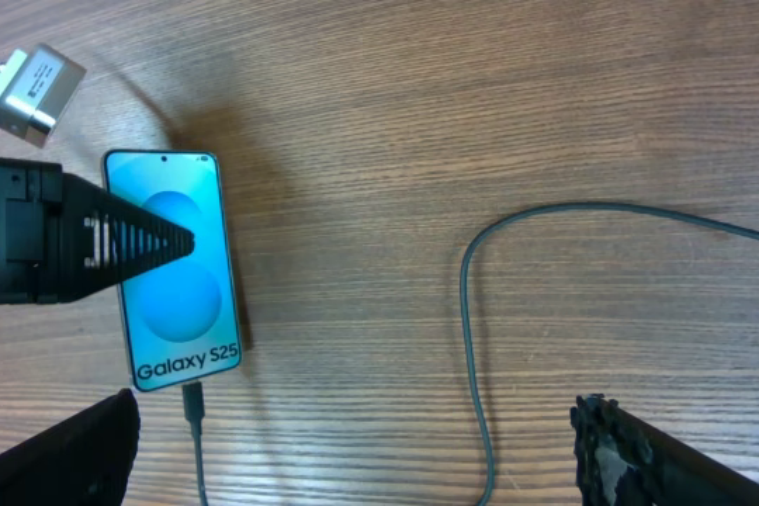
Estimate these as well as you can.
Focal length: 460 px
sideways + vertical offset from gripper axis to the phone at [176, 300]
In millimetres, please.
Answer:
left 114 mm; down 74 mm
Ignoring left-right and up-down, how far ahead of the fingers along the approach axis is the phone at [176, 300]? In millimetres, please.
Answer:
173 mm
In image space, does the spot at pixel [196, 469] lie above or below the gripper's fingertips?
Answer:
below
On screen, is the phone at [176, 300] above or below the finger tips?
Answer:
above
